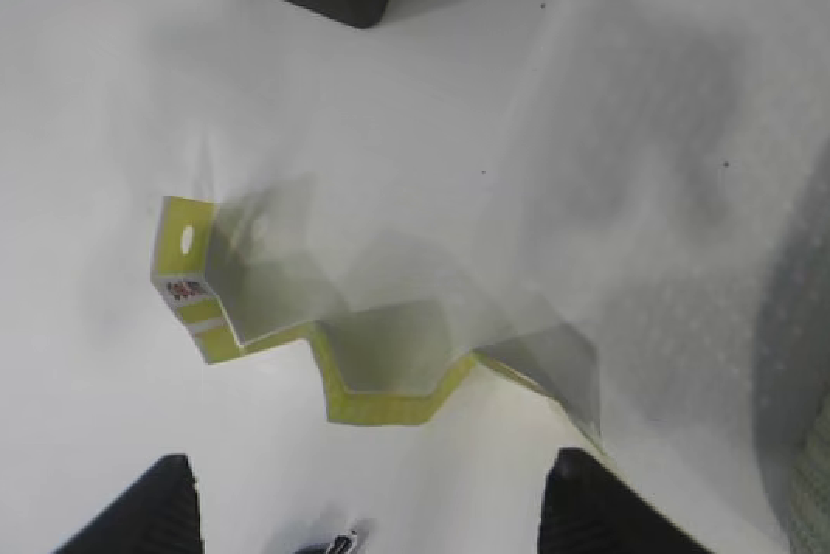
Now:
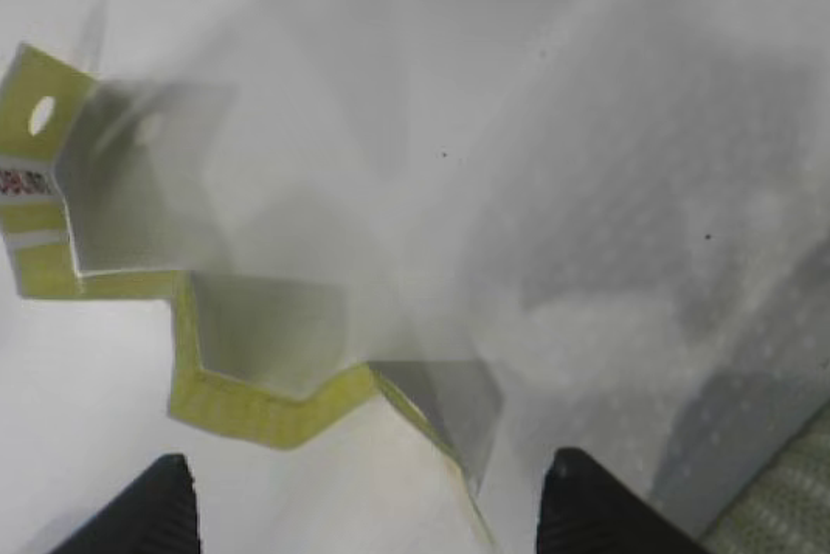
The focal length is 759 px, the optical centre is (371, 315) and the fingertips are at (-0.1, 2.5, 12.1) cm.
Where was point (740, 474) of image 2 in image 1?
out of view
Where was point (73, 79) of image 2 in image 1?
[201, 209]
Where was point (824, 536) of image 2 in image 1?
out of view
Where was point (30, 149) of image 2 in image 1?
[185, 265]
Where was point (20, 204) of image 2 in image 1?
[190, 303]
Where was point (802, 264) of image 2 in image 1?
[821, 159]
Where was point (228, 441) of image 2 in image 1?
[377, 427]
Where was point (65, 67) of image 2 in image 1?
[194, 202]
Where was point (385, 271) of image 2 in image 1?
[465, 275]
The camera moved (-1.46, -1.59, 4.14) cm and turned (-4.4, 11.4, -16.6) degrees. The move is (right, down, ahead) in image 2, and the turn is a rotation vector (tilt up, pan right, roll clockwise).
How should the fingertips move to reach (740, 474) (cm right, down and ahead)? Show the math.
Same point in image 1: out of view, so can't triangulate
Depth by eye ≈ 18.9 cm
Right of the camera = (x − centre x) × depth / focal length = (740 − 371) × 18.9 / 759 = 9.2 cm
Down from the camera = (y − centre y) × depth / focal length = (474 − 315) × 18.9 / 759 = 4.0 cm
From the fingertips = (right, down, depth) − fingertips = (9.2, 4.0, 18.9) − (-0.1, 2.5, 12.1) = (9.3, 1.5, 6.8) cm
Between the fingers? no
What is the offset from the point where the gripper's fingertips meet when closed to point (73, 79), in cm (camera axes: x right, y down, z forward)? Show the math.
Same point in image 1: (201, 209)
Lens distortion: small, but the parallax is too slight for a reliable depth
Depth by eye ≈ 15.3 cm
Right of the camera = (x − centre x) × depth / focal length = (73 − 371) × 15.3 / 759 = -6.0 cm
Down from the camera = (y − centre y) × depth / focal length = (79 − 315) × 15.3 / 759 = -4.8 cm
From the fingertips = (right, down, depth) − fingertips = (-6.0, -4.8, 15.3) − (-0.1, 2.5, 12.1) = (-5.9, -7.3, 3.2) cm
Between the fingers? no
